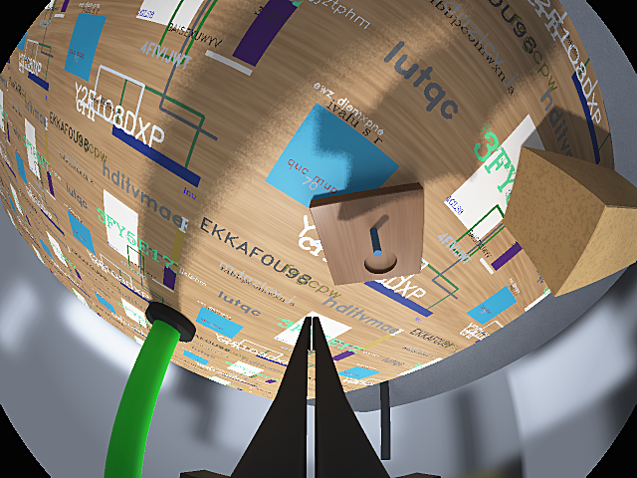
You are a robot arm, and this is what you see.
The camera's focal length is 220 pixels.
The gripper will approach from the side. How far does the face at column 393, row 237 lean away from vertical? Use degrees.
90 degrees
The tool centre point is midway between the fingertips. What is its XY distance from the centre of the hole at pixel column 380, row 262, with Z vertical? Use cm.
5 cm
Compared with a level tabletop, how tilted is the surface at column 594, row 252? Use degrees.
0 degrees
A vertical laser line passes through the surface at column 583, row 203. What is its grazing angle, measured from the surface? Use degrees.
0 degrees
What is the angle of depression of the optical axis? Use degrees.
51 degrees
